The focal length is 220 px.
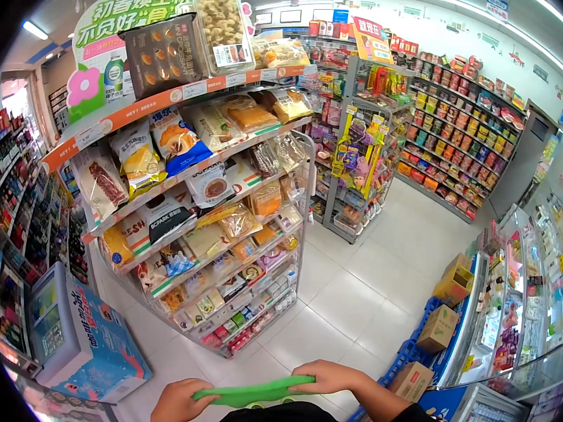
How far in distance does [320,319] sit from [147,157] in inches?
60.69

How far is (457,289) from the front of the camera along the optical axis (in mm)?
1231

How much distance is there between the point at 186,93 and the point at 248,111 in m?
0.249

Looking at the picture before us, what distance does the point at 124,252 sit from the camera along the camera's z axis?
1.362 feet

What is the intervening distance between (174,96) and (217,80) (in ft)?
0.317

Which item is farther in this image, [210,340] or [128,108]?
[210,340]

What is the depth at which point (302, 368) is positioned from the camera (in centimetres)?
35.7

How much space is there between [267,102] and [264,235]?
20.41 inches

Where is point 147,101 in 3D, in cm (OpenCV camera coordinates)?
(-23.7, -18.9, 28.7)

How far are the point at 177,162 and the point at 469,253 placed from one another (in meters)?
2.783

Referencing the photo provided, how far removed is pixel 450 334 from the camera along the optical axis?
1.012m

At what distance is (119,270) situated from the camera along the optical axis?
0.408 m

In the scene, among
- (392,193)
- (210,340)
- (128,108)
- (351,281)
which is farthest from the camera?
(392,193)

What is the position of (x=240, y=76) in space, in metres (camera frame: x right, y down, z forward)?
(-0.094, -0.289, 0.395)

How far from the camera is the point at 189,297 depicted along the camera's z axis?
69.8 cm

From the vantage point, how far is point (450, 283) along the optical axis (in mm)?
1279

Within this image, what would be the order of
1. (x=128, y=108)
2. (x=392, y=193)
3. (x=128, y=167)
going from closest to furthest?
(x=128, y=108)
(x=128, y=167)
(x=392, y=193)

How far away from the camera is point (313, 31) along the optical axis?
234.0 cm

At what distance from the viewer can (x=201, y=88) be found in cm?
34.9

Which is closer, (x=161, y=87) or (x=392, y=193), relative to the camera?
(x=161, y=87)

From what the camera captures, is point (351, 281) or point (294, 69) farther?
point (351, 281)

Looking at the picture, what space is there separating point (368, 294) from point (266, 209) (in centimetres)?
155.2

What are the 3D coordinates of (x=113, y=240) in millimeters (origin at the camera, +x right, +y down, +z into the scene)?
(-411, 69, 404)
